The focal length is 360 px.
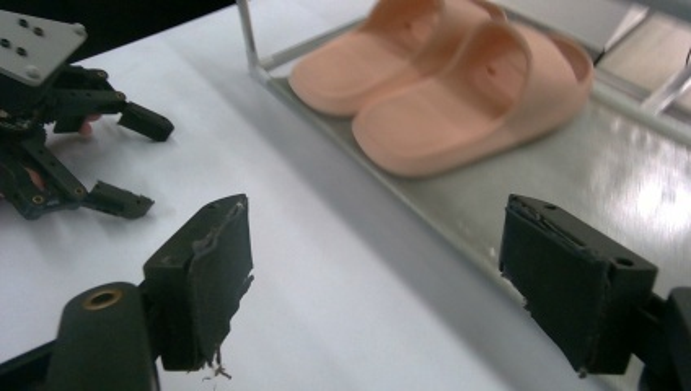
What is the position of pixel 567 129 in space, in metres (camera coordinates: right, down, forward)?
(0.212, -0.062, 0.334)

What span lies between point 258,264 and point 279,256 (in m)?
0.016

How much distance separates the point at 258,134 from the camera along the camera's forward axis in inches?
12.95

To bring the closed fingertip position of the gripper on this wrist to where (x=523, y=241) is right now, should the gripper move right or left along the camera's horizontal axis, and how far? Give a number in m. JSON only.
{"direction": "right", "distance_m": 0.035}

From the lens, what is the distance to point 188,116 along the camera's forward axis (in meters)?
0.342

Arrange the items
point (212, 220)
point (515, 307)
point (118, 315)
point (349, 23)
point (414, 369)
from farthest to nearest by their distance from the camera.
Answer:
1. point (349, 23)
2. point (515, 307)
3. point (414, 369)
4. point (212, 220)
5. point (118, 315)

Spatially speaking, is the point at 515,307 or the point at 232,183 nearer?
the point at 515,307

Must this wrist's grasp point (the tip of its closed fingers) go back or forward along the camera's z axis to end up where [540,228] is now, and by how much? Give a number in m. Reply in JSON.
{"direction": "back", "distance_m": 0.031}

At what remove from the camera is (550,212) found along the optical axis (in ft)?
0.276

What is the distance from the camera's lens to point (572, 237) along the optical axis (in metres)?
0.074

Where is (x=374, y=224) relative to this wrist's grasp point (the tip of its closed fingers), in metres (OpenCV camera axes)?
(0.014, 0.016, 0.163)

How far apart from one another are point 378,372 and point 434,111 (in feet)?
0.685

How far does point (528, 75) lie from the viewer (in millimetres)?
280

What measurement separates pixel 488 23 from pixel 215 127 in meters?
0.260

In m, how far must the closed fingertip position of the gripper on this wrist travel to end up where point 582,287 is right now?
0.058

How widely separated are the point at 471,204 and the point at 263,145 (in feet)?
0.613

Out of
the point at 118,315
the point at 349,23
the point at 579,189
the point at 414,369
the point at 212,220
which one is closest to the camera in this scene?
the point at 118,315

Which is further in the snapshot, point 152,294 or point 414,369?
point 414,369

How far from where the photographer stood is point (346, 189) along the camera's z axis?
0.294m

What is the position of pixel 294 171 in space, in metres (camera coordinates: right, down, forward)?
(-0.043, -0.020, 0.304)

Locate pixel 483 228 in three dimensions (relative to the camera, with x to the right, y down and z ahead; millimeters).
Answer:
(106, 26, 271)

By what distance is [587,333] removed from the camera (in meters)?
0.070

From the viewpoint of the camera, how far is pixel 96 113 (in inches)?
11.24

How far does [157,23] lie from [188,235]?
1.309 metres

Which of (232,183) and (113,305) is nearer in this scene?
(113,305)

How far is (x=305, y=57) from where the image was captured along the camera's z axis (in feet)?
1.130

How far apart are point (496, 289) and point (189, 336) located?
0.226 metres
